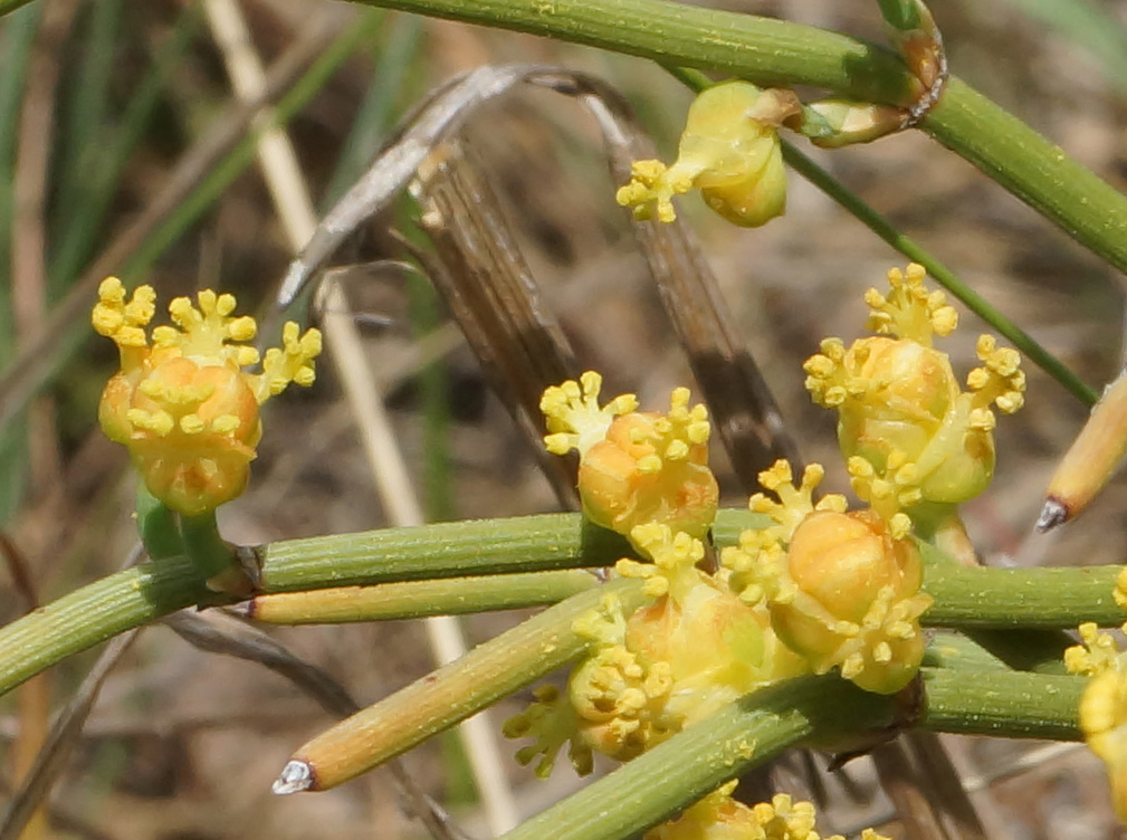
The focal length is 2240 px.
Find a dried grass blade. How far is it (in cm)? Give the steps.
Pixel: (699, 312)
Edge pixels: (588, 78), (766, 467)
Apparent size = sqrt((766 - 588)^2 + (467 - 78)^2) = 428 px
True size: about 1.8 cm
Depth = focal length * true size / apparent size = 2240 * 1.8 / 428 = 9.4 cm
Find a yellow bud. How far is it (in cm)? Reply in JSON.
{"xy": [913, 400], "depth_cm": 7.8}
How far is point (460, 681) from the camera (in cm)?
7.3
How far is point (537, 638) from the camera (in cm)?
7.4
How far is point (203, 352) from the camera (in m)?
0.076
